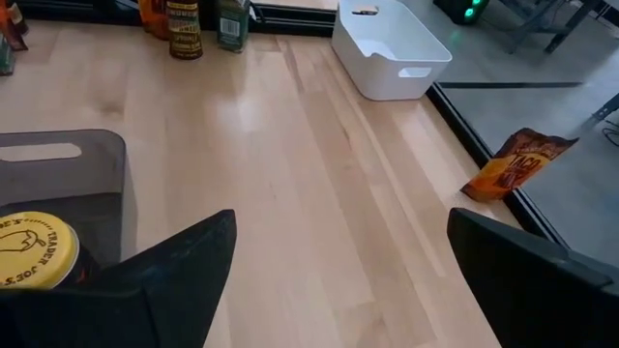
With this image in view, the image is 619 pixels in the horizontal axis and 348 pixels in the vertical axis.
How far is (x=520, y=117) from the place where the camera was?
229.2 centimetres

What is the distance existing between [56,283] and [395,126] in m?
0.438

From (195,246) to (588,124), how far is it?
10.747ft

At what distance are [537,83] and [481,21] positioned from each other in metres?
1.093

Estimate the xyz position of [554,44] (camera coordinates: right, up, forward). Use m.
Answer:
(2.614, 1.353, 3.290)

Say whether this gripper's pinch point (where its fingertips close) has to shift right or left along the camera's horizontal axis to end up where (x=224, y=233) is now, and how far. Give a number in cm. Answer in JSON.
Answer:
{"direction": "left", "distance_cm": 3.7}

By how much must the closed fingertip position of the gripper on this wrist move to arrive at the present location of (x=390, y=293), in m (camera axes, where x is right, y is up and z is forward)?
(0.073, -0.104, 0.208)

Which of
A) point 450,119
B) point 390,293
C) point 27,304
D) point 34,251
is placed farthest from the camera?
point 450,119

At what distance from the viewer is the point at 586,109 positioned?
2.595 metres

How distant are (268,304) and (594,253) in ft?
6.538

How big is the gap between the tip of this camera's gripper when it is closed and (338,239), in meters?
0.241

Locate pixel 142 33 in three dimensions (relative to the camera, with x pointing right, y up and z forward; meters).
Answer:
(-0.264, 0.221, 0.494)

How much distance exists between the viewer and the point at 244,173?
370 millimetres

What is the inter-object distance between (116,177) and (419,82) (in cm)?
44.4

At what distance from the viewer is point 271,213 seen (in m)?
0.345

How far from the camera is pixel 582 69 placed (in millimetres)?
3125

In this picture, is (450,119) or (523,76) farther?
(523,76)

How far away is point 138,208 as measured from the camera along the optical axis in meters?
0.315

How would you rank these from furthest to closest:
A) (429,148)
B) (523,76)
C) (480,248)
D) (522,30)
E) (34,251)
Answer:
(522,30), (523,76), (429,148), (34,251), (480,248)

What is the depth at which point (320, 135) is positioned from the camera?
436 millimetres

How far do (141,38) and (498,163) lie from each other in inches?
21.32

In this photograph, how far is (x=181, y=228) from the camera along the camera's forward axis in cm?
31.2

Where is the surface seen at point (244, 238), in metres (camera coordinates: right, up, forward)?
(-0.066, -0.067, 0.320)

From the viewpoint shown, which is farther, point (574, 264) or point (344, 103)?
point (344, 103)

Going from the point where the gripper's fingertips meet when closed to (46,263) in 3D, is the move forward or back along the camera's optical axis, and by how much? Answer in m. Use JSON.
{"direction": "forward", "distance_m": 0.057}

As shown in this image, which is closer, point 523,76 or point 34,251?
point 34,251

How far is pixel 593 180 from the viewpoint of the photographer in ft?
6.484
